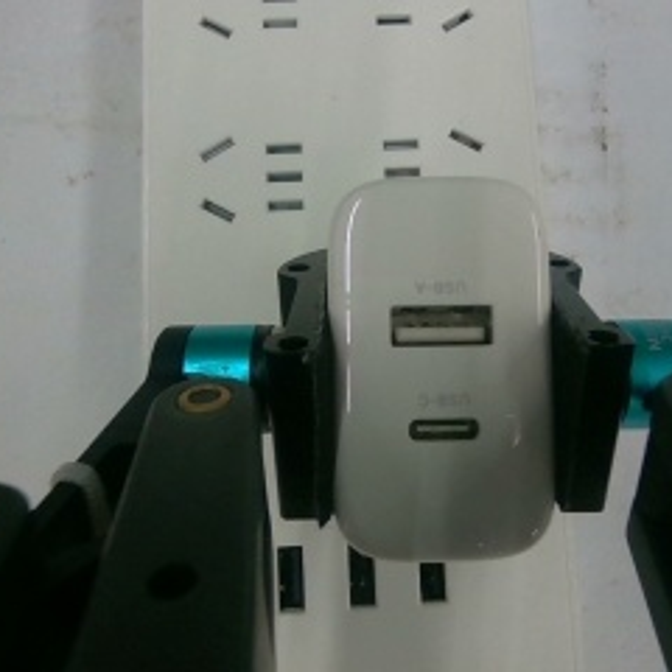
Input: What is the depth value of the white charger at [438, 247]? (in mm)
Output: Roughly 94 millimeters
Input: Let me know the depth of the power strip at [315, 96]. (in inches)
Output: Roughly 5.2 inches
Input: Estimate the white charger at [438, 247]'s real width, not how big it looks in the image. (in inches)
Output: Roughly 1.3 inches
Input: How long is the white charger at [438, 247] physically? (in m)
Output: Roughly 0.059 meters
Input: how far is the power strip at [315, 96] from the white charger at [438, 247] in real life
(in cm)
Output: Roughly 5.9 centimeters
